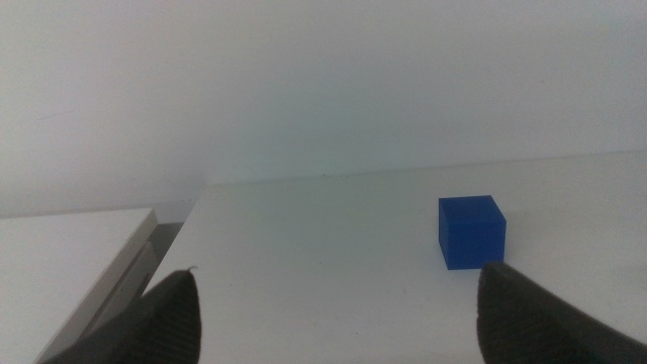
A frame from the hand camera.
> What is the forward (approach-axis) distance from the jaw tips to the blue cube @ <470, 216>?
Looks like 10.5 inches.
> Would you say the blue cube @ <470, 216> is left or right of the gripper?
Hmm, right.
